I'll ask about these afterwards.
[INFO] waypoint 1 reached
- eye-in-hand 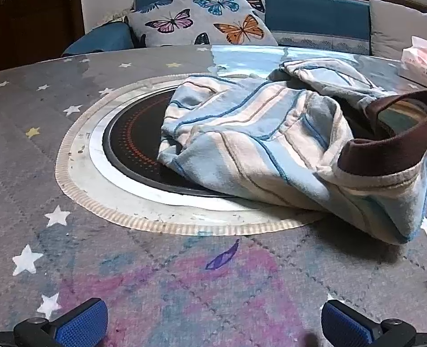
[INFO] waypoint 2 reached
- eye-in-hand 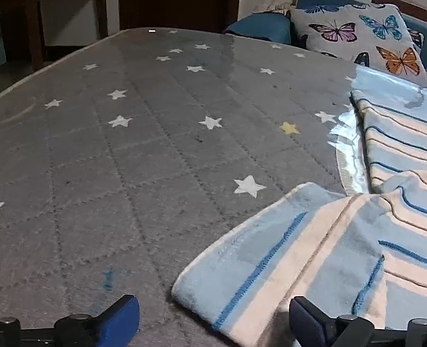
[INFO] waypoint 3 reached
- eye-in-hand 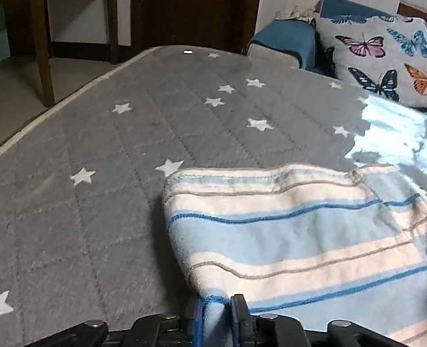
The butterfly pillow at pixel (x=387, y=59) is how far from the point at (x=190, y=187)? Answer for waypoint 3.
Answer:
1.377 m.
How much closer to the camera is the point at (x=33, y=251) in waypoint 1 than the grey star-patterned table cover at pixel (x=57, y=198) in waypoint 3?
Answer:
0.041 m.
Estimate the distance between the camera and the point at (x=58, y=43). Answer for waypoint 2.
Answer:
2.380 m.
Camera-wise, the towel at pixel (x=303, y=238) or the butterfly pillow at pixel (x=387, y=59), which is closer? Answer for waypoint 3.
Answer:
The towel.
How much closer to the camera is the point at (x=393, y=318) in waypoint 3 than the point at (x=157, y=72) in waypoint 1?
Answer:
0.342 m.
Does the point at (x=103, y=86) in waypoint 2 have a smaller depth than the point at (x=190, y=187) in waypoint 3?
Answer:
Nope.
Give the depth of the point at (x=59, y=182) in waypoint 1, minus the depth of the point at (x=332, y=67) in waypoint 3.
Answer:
-1.063 m.
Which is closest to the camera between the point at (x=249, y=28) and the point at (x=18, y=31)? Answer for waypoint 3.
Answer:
The point at (x=249, y=28).
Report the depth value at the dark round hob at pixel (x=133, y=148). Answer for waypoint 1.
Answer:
0.311 m.
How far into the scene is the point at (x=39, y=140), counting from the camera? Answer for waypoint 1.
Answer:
0.339 m.
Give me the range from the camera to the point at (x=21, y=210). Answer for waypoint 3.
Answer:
0.233 m.
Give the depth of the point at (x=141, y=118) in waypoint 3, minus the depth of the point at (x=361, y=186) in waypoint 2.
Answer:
0.100 m.
